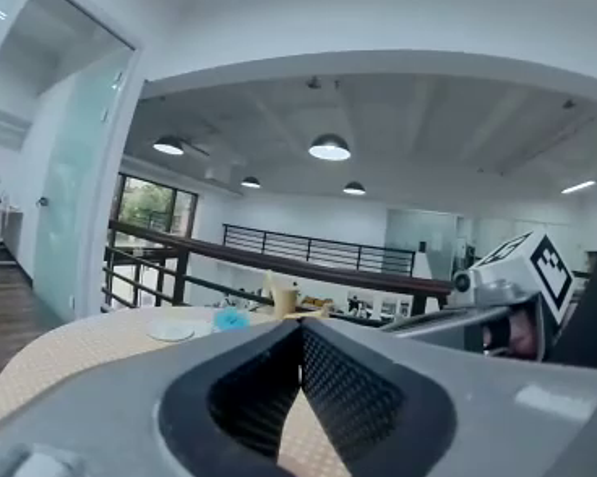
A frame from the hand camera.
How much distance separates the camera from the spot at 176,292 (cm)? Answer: 148.9 cm or so.
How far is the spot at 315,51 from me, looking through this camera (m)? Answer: It's 1.166 m away.
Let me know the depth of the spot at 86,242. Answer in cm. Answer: I'd estimate 142.6 cm.
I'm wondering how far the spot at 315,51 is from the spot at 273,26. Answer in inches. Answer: My estimate is 17.5 in.
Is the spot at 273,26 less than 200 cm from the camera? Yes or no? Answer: yes
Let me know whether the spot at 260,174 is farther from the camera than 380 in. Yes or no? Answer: no
